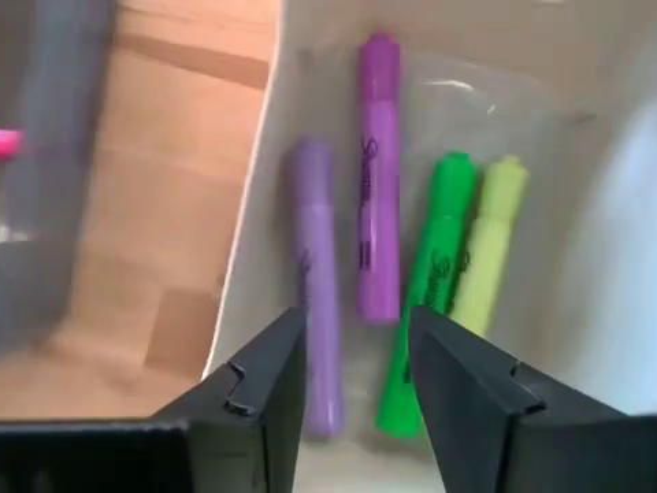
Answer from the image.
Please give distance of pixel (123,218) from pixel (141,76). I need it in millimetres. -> About 65 mm
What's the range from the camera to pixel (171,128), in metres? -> About 0.199 m
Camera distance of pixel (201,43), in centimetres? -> About 20.1 cm
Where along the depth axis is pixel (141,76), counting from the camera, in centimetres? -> About 19.9 cm
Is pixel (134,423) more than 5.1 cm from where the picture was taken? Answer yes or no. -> No
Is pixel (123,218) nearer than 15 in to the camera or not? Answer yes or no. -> Yes
